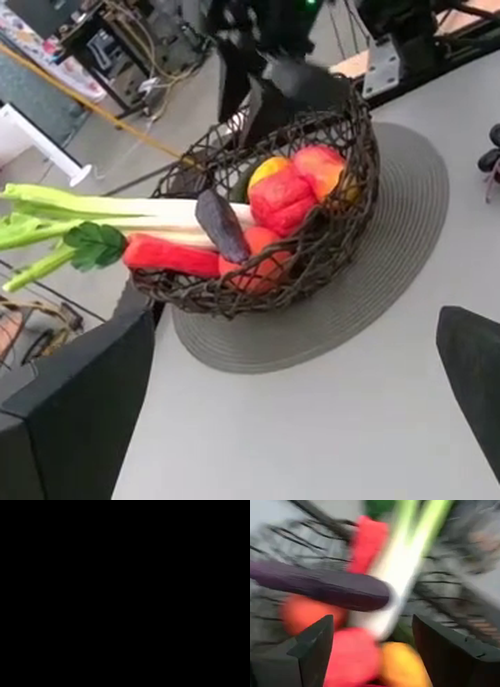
Would a move to the left bring the gripper in line with the orange fruit located at (400,665)?

No

Based on this wrist cam shot, is the dark eggplant located at (312,585) left of where the TCP is now?

Yes

in gripper frame, up/down to the orange fruit located at (400,665), in millimeters? Use signs: + is up.

-93

what is distance of the dark eggplant located at (312,585) to the camera
Answer in millimeters.

174

